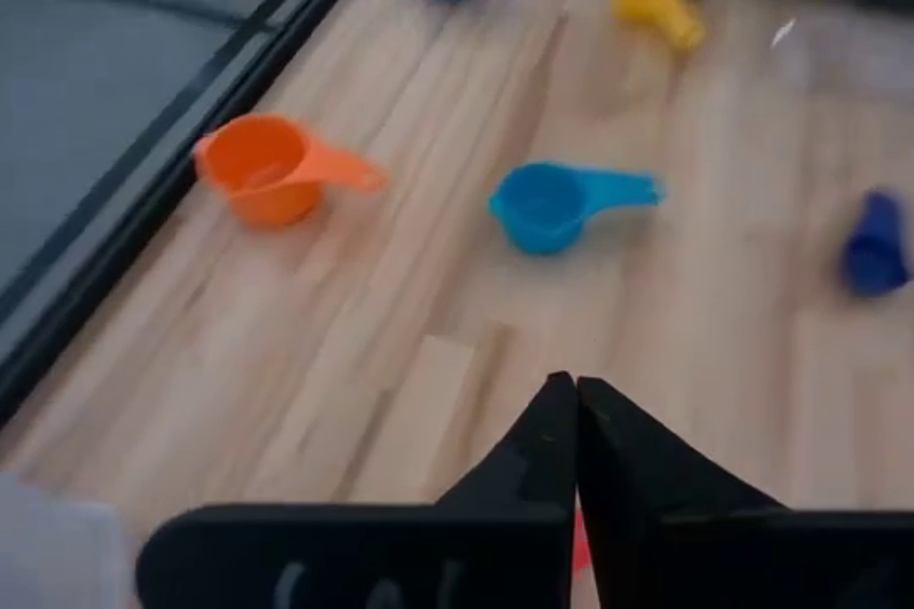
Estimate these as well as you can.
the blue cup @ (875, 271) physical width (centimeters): 4.6
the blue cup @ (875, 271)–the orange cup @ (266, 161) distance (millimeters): 524
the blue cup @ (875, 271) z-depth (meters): 0.438
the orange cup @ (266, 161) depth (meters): 0.483
